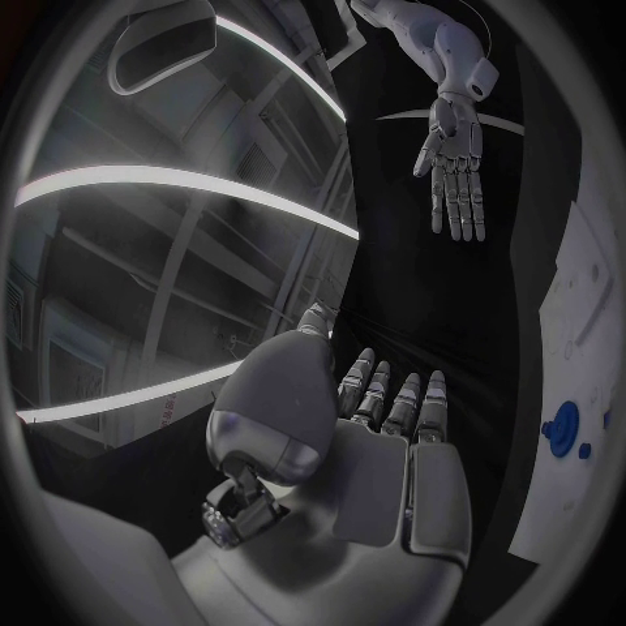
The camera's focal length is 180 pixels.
Distance of the spot at (243, 331) from camera < 600 centimetres?

yes

How far off is the spot at (278, 279) from whoever took this picture? Give it in centimeters. Tell me briefly.

Looks like 250 centimetres.

distance from camera to the spot at (248, 234)? Give it in centimeters. Answer in a sentence.

The depth is 205 centimetres.

I'm trying to figure out if the spot at (364, 218) or the spot at (185, 282) is closer to the camera. Which? Tell me briefly.

Going with the spot at (364, 218).

what is distance of the spot at (162, 292) to the camera
Give it in centimeters. Tell me briefly.

Close to 155 centimetres.

Could you estimate how far the spot at (231, 305) is from the camera? Give it in centimeters. Tell me briefly.

Maybe 223 centimetres.

